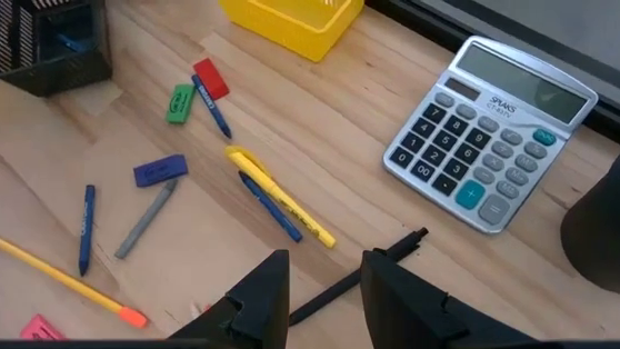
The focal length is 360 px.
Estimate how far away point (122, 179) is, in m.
0.353
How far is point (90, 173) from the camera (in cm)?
35.8
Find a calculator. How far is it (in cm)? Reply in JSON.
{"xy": [492, 133], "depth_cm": 31.4}
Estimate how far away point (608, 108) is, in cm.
31.7
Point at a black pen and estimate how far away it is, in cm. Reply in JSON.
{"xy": [335, 290], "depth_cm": 29.5}
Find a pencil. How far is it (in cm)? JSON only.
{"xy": [66, 281], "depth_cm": 31.8}
